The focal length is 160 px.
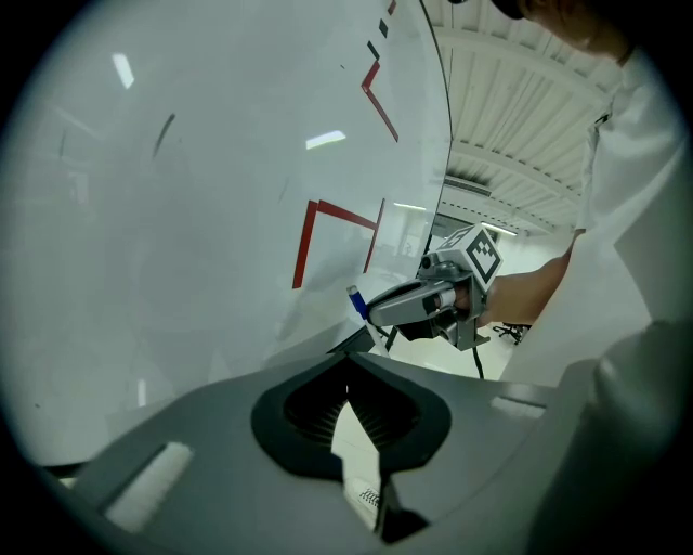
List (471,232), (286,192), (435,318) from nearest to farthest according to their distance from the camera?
(286,192) < (471,232) < (435,318)

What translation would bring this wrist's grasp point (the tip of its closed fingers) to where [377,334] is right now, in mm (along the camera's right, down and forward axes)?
(28, 20, 82)

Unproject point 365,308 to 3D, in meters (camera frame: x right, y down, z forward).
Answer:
(0.020, 0.039, 0.189)

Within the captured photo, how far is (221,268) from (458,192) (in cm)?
426.4

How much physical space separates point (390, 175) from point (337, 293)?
198 millimetres

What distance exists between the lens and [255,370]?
0.446ft

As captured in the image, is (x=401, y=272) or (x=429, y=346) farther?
(x=429, y=346)

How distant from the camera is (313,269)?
0.537 feet

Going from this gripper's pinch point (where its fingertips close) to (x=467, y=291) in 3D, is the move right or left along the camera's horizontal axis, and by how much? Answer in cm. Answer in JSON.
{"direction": "right", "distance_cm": 14.0}

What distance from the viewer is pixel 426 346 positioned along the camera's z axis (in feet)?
7.591

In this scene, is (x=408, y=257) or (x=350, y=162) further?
(x=408, y=257)

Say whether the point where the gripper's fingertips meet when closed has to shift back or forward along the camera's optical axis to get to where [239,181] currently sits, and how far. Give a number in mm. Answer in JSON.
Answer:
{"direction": "back", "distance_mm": 31}

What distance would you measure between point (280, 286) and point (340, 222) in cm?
9.2

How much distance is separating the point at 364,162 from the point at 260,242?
0.486 feet

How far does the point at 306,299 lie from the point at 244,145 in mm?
144

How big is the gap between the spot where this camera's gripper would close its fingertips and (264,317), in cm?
8.5

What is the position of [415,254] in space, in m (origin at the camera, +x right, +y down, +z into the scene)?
(0.264, -0.082, 0.613)

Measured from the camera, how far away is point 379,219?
0.814ft

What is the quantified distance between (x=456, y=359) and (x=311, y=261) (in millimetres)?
3020

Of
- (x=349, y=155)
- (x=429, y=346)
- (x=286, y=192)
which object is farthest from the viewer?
(x=429, y=346)

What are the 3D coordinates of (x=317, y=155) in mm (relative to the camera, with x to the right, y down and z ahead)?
(-25, -99, 116)

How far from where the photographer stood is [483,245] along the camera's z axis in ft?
0.552

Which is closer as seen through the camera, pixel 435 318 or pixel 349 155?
pixel 349 155

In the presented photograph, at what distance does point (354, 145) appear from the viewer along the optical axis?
0.144m

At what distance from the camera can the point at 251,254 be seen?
0.104m

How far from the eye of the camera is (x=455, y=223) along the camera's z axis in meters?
4.301

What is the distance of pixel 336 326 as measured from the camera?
0.252 metres
